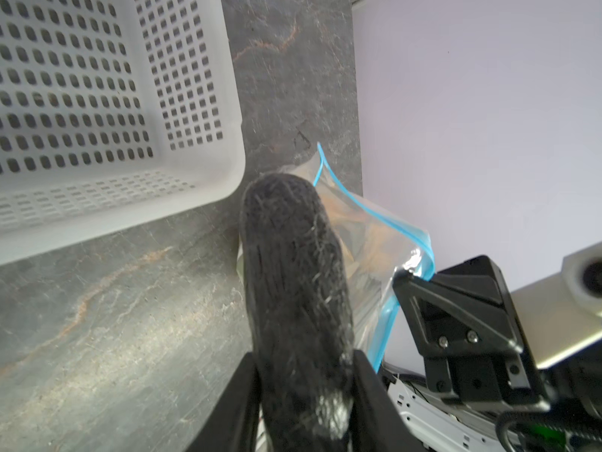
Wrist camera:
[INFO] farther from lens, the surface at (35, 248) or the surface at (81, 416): The surface at (81, 416).
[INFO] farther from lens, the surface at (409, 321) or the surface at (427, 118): The surface at (427, 118).
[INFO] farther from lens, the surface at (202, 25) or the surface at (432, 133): The surface at (432, 133).
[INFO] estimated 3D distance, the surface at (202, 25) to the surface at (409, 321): 289 mm.
